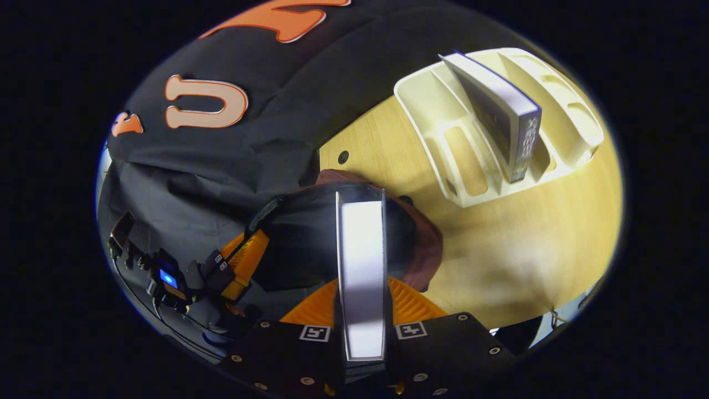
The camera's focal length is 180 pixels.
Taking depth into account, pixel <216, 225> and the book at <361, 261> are 29.0 in apart.
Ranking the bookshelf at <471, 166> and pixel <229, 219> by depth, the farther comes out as pixel <229, 219>.
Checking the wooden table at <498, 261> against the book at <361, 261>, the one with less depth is the book.
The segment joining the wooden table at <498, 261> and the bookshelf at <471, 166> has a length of 8.8 in.
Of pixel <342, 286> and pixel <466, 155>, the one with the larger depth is pixel <466, 155>.
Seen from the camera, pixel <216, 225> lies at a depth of 22.6 in.
